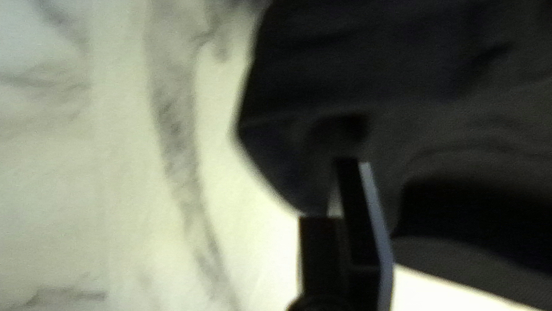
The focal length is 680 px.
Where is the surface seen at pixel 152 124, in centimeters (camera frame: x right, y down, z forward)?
(-4.5, -1.1, 25.1)

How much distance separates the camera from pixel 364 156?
210mm

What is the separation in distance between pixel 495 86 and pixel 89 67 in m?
0.137

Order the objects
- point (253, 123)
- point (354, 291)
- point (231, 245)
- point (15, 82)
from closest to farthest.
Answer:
point (354, 291), point (253, 123), point (15, 82), point (231, 245)

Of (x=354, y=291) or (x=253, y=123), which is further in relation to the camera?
(x=253, y=123)

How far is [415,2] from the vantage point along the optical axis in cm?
19.9

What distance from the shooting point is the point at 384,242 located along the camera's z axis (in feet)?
0.377

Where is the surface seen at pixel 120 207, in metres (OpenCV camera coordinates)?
(-0.062, 0.021, 0.273)

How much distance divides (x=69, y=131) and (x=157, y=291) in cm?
8.1

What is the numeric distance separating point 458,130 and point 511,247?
43mm

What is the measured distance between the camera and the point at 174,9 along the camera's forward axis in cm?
22.7

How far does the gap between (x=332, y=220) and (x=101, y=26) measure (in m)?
0.138

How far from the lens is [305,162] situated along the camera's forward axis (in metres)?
0.203

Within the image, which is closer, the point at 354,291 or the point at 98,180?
the point at 354,291

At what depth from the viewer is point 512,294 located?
0.770 ft

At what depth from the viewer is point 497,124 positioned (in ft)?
0.733

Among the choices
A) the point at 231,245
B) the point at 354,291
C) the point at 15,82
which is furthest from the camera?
the point at 231,245

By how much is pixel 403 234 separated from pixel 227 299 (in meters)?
0.094

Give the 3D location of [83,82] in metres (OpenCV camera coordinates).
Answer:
(-0.069, -0.026, 0.246)

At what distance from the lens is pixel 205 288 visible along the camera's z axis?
0.948 ft

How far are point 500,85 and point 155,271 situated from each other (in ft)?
0.526

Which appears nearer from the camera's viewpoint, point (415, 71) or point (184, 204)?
point (415, 71)

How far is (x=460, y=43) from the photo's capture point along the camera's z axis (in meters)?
0.200
